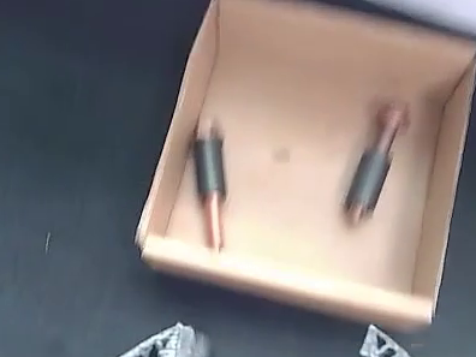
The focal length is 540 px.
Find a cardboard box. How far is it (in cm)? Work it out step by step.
Location: (279, 280)
Endpoints: (172, 119), (454, 190)
Size in the image = √((454 - 172)² + (190 - 119)²) = 291 px
Real size ≈ 16.3 cm
Depth = focal length · real size / size in the image = 540 · 16.3 / 291 = 30.2 cm
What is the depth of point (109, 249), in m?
0.333
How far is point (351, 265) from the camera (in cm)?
32.8
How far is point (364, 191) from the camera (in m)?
0.323
